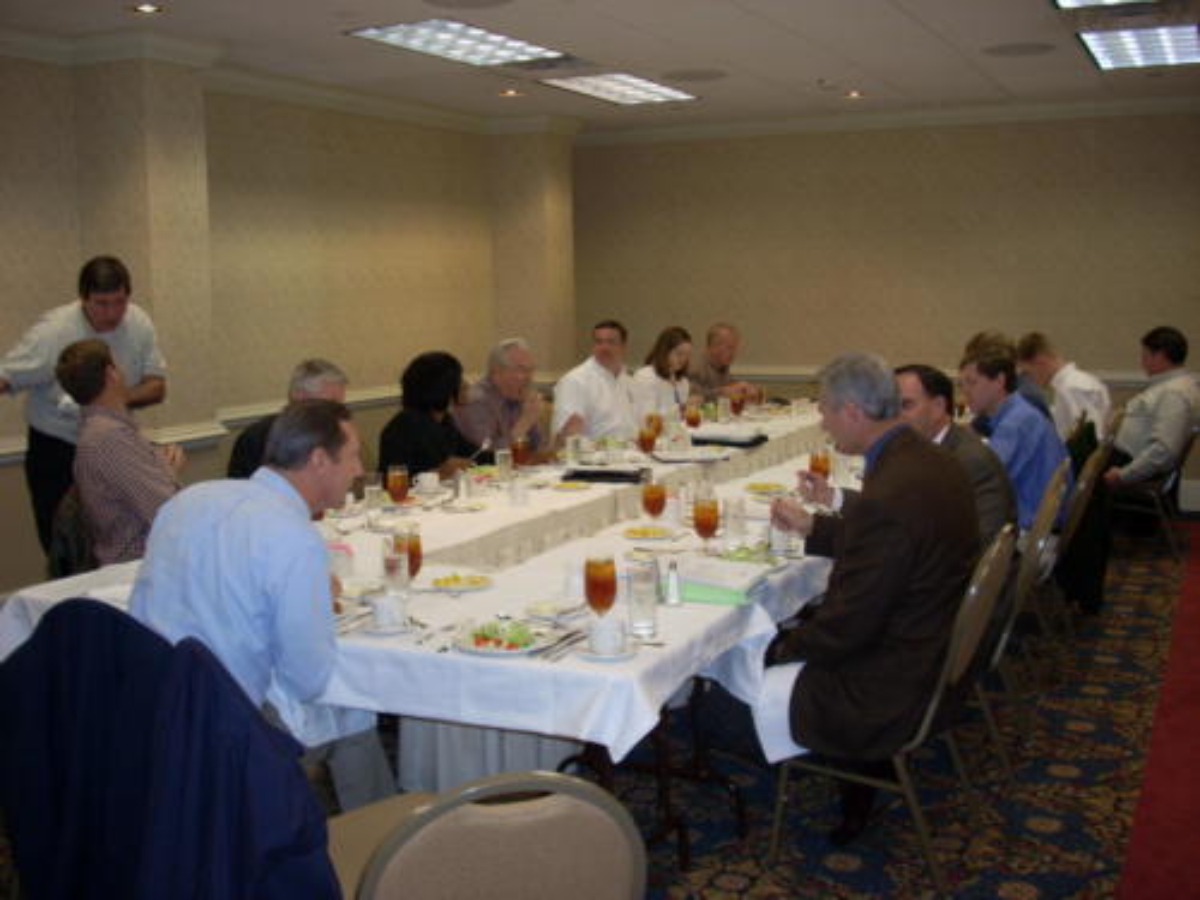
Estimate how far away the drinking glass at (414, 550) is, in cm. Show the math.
Edges: (410, 528), (414, 578)
Actual size ≈ 13.7 cm
Size in pixels = sqrt((414 - 410)^2 + (578 - 528)^2) = 50 px
Focal length ≈ 1280 px
Distance = focal length * actual size / size in pixels = 1280 * 13.7 / 50 = 350.7 cm
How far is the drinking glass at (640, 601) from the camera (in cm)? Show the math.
Edges: (642, 561), (642, 641)
Actual size ≈ 19.7 cm
Size in pixels = 641 - 561 = 80 px
Distance = focal length * actual size / size in pixels = 1280 * 19.7 / 80 = 315.2 cm
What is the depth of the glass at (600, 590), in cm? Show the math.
Edges: (600, 557), (600, 615)
Actual size ≈ 14.3 cm
Size in pixels = 615 - 557 = 58 px
Distance = focal length * actual size / size in pixels = 1280 * 14.3 / 58 = 315.6 cm
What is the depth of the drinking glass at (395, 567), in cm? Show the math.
Edges: (392, 538), (396, 591)
Actual size ≈ 14.3 cm
Size in pixels = sqrt((396 - 392)^2 + (591 - 538)^2) = 53 px
Distance = focal length * actual size / size in pixels = 1280 * 14.3 / 53 = 345.4 cm
